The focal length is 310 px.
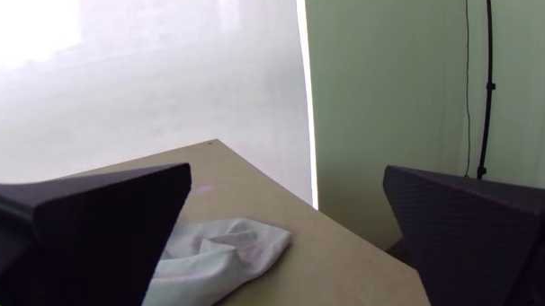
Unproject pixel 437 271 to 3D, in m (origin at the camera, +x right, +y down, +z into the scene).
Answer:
(0.044, 0.035, 0.073)

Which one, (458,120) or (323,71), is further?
(458,120)

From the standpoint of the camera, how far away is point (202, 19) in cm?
56.4

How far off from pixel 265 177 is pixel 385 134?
0.64 meters

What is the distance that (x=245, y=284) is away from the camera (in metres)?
0.25

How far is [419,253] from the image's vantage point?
3.27 inches

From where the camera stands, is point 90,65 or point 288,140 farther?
point 288,140

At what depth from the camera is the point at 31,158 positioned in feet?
1.50

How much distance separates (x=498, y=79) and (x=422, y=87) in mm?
462

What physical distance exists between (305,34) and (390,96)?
0.38m

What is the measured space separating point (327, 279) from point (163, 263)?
0.14m

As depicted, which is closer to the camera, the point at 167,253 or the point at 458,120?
the point at 167,253

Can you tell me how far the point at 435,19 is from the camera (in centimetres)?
95.3

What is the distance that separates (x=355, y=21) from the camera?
764 millimetres

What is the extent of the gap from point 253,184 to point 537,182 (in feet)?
4.50

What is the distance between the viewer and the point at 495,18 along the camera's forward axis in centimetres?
98.0

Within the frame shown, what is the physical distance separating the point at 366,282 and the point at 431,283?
180 mm

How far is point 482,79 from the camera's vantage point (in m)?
1.11

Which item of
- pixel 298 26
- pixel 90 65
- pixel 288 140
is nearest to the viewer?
pixel 90 65

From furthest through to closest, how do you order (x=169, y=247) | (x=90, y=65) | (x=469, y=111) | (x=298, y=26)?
(x=469, y=111) > (x=298, y=26) > (x=90, y=65) > (x=169, y=247)

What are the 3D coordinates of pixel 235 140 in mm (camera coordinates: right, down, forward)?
(-82, -27, 682)

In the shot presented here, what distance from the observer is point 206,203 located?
1.260 feet

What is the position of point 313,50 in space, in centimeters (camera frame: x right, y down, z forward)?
(10.0, -25.1, 72.5)
